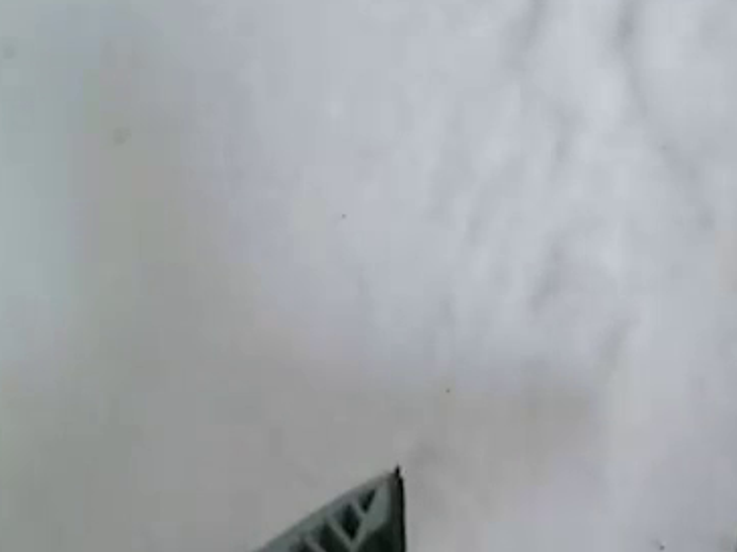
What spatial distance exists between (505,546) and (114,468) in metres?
0.070

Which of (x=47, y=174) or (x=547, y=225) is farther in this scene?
(x=47, y=174)

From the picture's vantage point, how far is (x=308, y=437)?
159mm

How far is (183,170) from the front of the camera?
174 mm

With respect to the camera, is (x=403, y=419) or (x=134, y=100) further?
(x=134, y=100)

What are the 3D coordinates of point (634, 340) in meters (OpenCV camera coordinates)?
(0.044, 0.011, 0.150)

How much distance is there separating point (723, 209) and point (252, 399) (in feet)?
0.285

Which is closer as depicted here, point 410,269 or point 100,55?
point 410,269

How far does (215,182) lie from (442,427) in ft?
0.201

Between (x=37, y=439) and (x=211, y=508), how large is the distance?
0.035 m

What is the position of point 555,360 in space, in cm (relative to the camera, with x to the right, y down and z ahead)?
(3.1, 1.4, 15.2)

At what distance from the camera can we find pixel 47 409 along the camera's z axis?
0.561 ft

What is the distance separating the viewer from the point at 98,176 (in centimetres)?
17.7

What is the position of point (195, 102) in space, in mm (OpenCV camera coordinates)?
(-32, -32, 176)

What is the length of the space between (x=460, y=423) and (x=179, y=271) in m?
0.058

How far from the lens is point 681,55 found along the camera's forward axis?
15.7 centimetres

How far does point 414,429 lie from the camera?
6.11 inches

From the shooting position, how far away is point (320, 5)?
173mm

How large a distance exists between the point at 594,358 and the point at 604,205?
0.026 meters

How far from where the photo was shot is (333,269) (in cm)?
16.4

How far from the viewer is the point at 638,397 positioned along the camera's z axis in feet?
0.486
